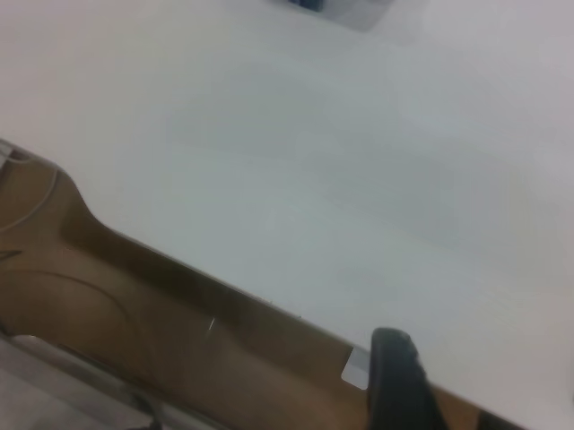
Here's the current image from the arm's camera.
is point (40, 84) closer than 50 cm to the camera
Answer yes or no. Yes.
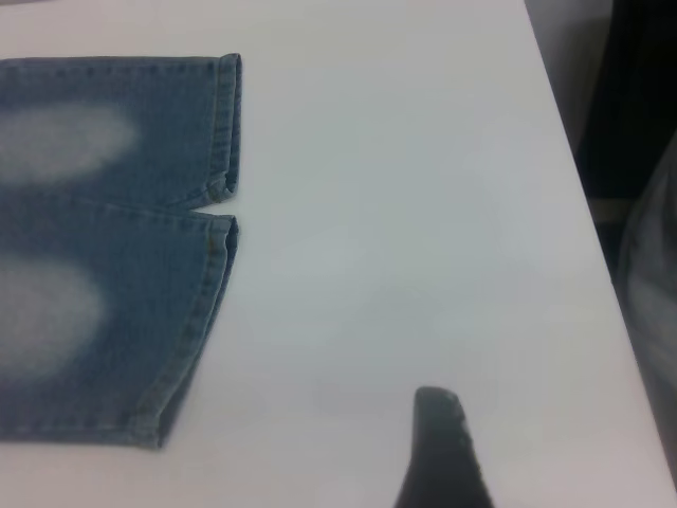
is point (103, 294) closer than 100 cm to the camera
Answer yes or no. Yes.
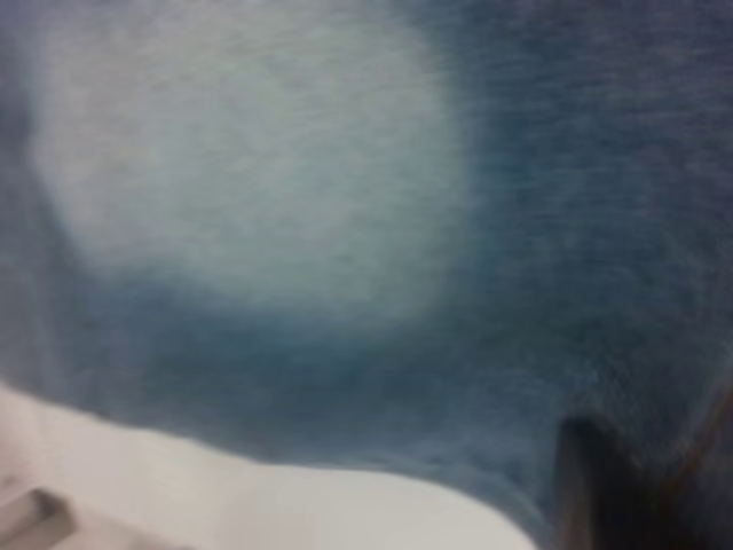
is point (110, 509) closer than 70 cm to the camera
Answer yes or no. Yes.
